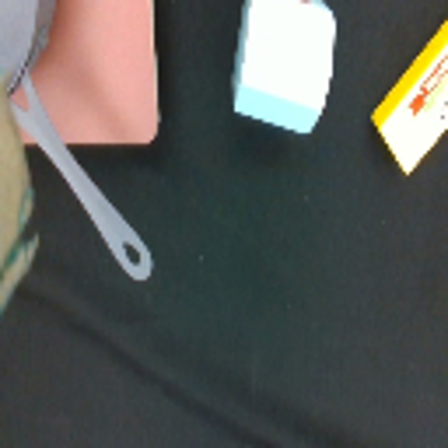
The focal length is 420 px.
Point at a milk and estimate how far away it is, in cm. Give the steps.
Location: (285, 64)
Endpoints: (235, 59), (329, 68)
Span in the image = √((329 − 235)² + (68 − 59)²) = 94 px
True span ≈ 5.4 cm
Distance = focal length × true span ÷ span in the image = 420 × 5.4 ÷ 94 = 24.1 cm
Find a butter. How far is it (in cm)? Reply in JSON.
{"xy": [418, 99], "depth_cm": 29.6}
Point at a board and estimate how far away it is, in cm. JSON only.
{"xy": [96, 71], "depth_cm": 27.0}
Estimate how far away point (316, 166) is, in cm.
32.9
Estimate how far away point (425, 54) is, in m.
0.301
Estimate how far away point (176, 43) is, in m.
0.299
